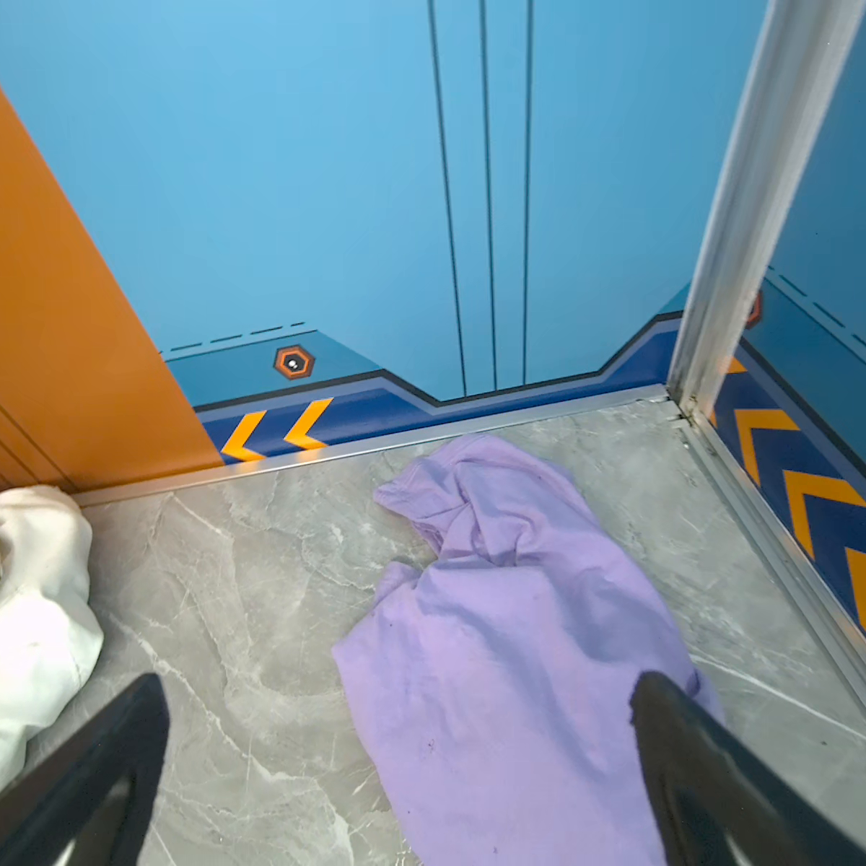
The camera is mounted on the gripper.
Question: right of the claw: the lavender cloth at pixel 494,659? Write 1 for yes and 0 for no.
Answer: 1

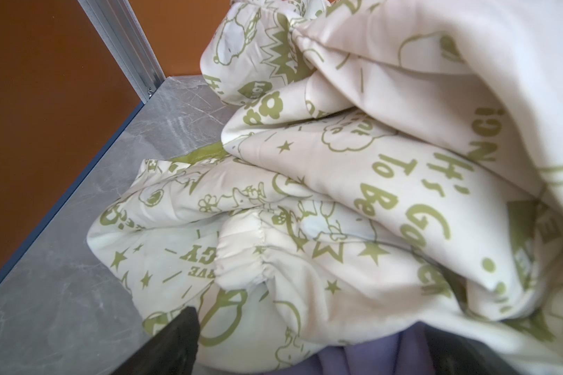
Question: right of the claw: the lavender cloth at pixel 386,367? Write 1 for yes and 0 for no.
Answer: 1

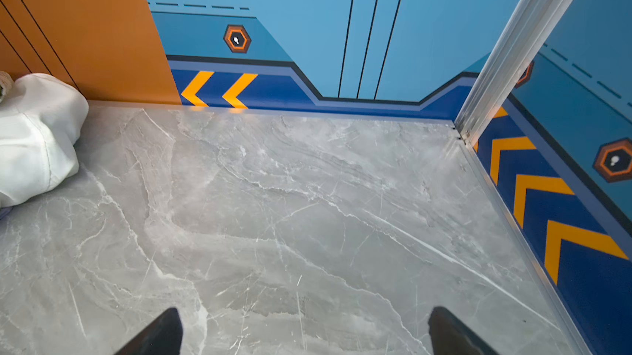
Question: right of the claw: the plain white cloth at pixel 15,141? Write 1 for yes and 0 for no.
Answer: 0

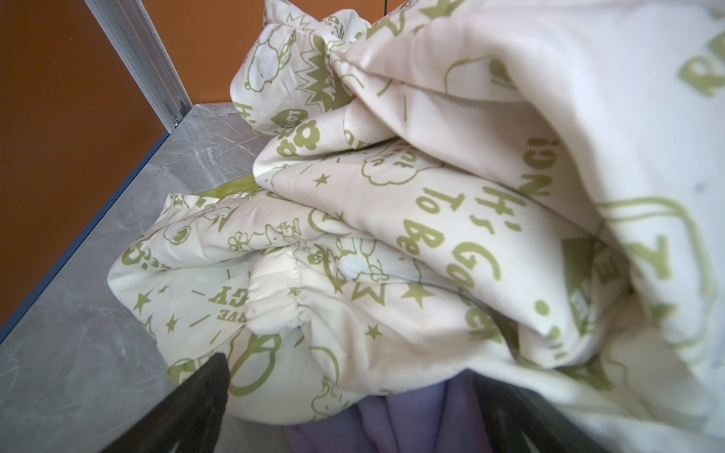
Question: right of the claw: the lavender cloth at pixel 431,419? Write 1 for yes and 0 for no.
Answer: 1

